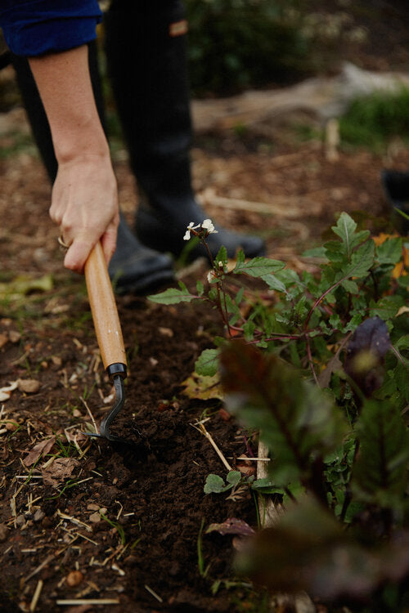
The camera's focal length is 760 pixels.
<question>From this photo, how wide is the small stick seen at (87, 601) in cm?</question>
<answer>0.6</answer>
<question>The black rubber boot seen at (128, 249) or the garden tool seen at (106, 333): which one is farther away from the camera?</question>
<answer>black rubber boot</answer>
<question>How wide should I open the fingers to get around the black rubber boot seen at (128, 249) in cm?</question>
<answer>12.4</answer>
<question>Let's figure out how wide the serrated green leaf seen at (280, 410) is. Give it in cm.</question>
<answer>6.2</answer>
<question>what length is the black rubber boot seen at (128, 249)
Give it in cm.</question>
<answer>43.6</answer>
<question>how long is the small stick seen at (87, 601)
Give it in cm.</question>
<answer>6.3</answer>
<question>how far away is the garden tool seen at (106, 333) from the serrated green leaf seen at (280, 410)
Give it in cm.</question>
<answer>30.7</answer>
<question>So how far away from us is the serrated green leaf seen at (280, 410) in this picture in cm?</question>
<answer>66.4</answer>
